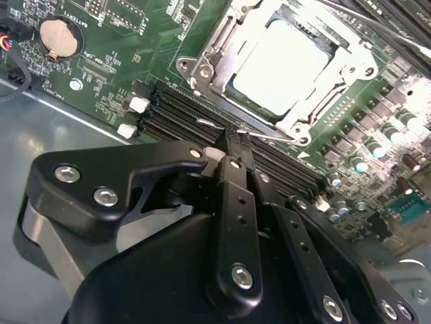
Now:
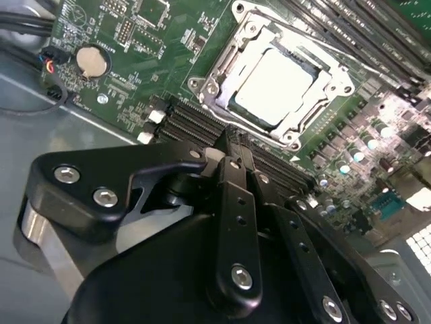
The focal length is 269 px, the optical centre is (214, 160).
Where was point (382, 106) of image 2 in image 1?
[410, 93]
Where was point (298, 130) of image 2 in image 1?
[308, 121]
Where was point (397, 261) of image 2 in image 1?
[423, 275]
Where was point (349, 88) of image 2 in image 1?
[372, 69]
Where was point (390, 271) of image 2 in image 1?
[416, 287]
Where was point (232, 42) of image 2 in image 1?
[229, 11]
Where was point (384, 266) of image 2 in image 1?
[408, 280]
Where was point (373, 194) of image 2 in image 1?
[392, 195]
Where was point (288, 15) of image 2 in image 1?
out of view
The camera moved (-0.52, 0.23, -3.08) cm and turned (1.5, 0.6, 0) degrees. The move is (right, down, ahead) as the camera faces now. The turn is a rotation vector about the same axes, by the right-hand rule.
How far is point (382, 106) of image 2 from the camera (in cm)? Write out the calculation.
Same point in image 1: (410, 93)
Lens distortion: small
Without the rotation = (410, 93) rotated by (-1.5, -0.6, 0) degrees = (405, 101)
Disparity in x = 405 - 382 = 23 px
Pixels from centre = 405 - 214 = 191 px
Depth = (focal length * move right - pixels from centre * move ahead) / disparity = (269 * (-0.52) - 191 * (-3.08)) / 23 = (-139.88 - (-588.28)) / 23 = 448.4 / 23 = 19.5 cm
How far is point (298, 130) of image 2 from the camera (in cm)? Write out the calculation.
Same point in image 1: (308, 121)
Lens distortion: small
Without the rotation = (308, 121) rotated by (-1.5, -0.6, 0) degrees = (305, 128)
Disparity in x = 305 - 298 = 7 px, too small to triangulate
Depth by eye ~ 20.4 cm
